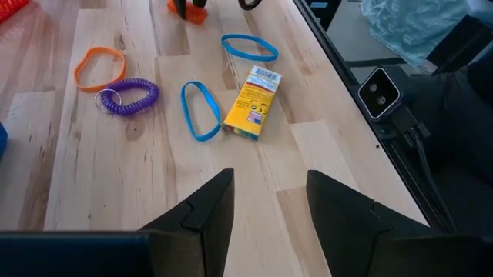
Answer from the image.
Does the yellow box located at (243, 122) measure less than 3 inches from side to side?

Yes

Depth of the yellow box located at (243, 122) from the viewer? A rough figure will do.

10 inches

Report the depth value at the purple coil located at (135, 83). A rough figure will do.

10 inches

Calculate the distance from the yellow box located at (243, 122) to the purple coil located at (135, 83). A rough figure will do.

5 inches

